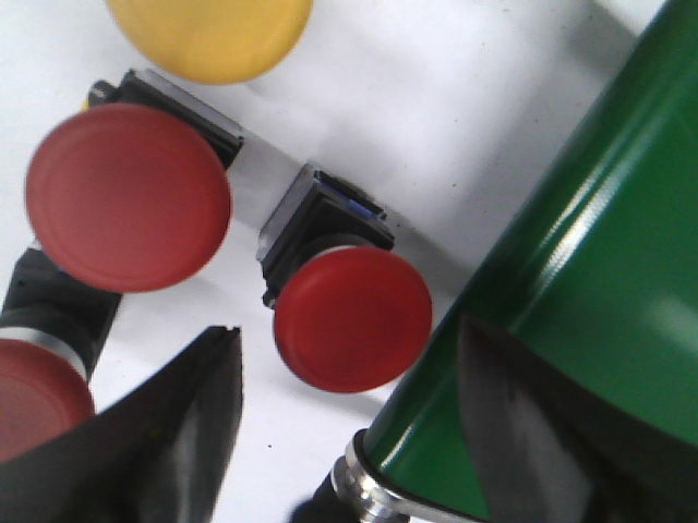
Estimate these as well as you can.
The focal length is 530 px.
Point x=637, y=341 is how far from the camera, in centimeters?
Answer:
14.9 centimeters
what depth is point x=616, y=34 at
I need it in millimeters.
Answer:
188 millimeters
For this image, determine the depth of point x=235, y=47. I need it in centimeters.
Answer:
9.9 centimeters
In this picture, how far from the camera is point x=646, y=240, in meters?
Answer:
0.137 meters
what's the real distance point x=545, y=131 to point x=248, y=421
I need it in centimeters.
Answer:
16.2 centimeters
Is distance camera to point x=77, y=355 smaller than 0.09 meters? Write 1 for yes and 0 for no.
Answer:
0
